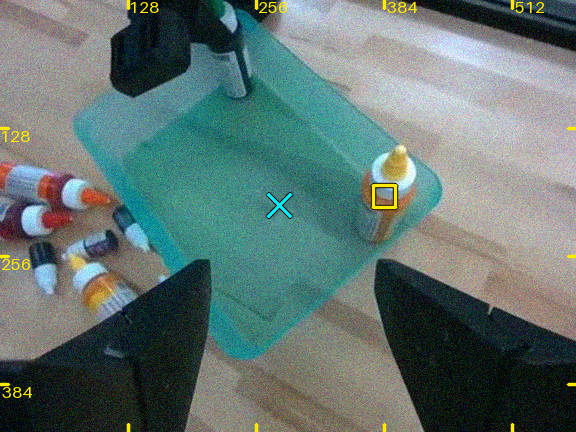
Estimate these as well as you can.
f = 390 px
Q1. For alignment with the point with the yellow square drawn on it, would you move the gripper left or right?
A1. Right.

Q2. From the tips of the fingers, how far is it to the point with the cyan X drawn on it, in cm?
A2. 24.0 cm.

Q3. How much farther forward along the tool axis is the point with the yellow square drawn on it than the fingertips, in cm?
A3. 14.1 cm.

